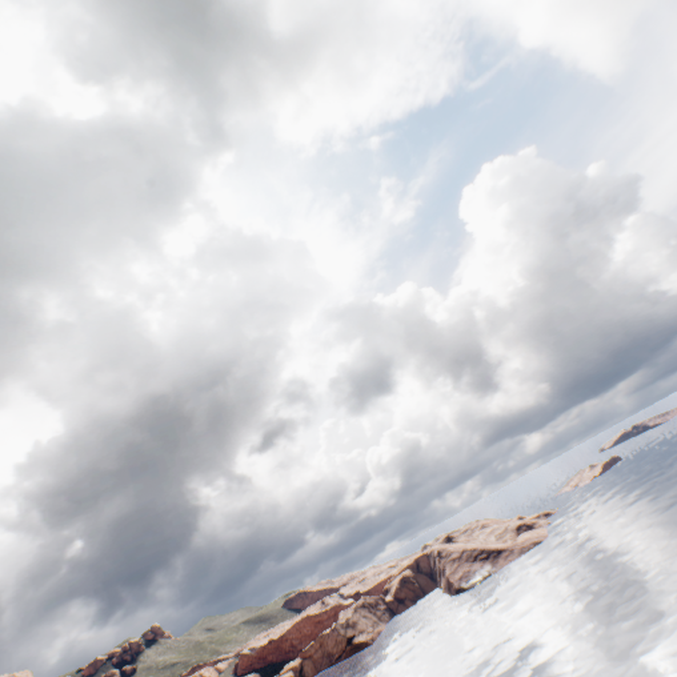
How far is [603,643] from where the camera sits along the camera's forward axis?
5399 centimetres

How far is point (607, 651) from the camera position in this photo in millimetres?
51881

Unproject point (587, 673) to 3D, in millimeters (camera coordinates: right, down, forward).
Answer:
(25762, 34919, 49691)

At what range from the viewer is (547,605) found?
75059mm

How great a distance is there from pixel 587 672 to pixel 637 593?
56.6 feet

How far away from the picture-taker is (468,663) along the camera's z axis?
2761 inches

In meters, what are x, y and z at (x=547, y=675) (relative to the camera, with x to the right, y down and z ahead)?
(23.53, 38.30, 53.94)

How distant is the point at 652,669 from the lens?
4443cm

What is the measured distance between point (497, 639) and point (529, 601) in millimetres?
12306

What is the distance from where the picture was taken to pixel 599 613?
6195cm

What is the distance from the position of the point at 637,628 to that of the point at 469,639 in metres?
35.1

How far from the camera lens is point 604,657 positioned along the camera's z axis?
50.8 m

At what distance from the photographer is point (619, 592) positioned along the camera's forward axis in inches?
2557

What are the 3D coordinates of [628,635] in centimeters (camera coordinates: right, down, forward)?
(3195, 3269, 5272)

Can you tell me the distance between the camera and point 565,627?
63596mm

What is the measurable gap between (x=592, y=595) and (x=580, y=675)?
884 inches

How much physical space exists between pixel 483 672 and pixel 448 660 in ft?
44.5
